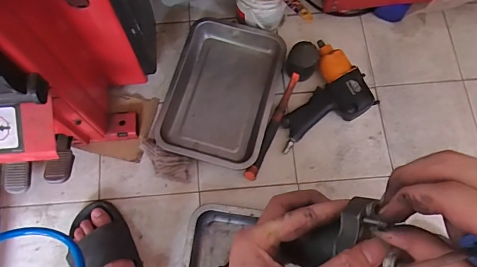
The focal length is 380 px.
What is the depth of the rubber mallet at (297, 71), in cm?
77.8
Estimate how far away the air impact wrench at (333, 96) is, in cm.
80.5
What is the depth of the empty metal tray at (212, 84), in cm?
81.6
